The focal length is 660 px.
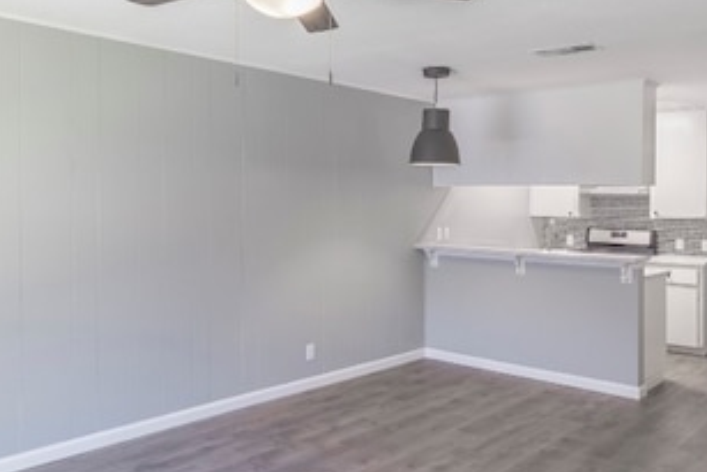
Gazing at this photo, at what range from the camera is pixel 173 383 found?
14.3 feet

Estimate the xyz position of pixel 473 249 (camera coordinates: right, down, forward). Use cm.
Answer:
(107, 11, 589)

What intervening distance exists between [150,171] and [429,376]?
2.94m

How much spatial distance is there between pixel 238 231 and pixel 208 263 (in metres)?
0.32

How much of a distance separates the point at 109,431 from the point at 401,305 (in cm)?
282

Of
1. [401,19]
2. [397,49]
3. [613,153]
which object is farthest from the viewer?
[613,153]

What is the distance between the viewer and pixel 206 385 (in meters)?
4.53

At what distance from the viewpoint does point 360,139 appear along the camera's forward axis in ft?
18.2

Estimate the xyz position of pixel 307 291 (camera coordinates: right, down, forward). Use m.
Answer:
(-0.36, 0.42, 5.16)

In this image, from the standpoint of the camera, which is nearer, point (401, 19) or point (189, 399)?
point (401, 19)

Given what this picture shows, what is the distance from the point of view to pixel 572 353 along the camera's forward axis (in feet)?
17.6

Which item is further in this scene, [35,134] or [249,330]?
[249,330]

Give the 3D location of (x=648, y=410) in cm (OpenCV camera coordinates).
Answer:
(210, 123, 476)

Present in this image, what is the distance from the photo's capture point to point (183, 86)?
4.26m

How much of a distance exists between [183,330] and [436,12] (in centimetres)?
257

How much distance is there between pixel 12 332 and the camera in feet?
11.8

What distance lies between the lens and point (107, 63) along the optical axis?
3.89 m

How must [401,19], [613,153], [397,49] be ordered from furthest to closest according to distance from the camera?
[613,153]
[397,49]
[401,19]

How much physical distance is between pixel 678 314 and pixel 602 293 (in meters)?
1.80

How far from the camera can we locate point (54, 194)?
3721 millimetres

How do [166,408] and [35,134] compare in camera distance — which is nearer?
[35,134]

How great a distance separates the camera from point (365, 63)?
465cm

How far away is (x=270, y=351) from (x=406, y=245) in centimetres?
177
